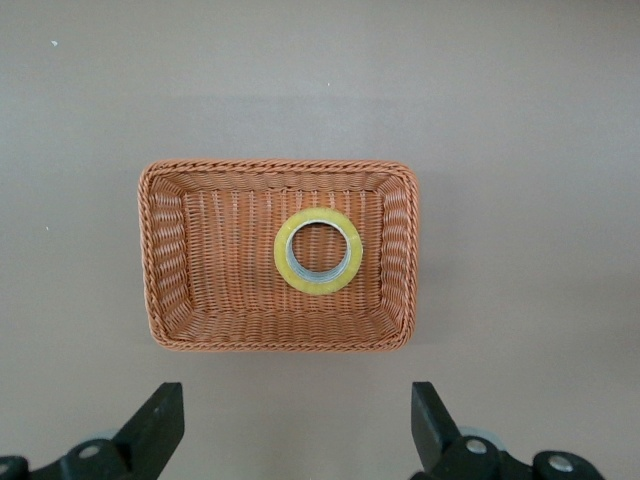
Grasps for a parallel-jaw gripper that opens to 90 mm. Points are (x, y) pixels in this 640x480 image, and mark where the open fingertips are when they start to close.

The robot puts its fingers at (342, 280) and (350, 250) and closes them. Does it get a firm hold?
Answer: No

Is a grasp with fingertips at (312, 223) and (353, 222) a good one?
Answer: No

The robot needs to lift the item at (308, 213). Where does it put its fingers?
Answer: [[268, 249], [301, 248]]

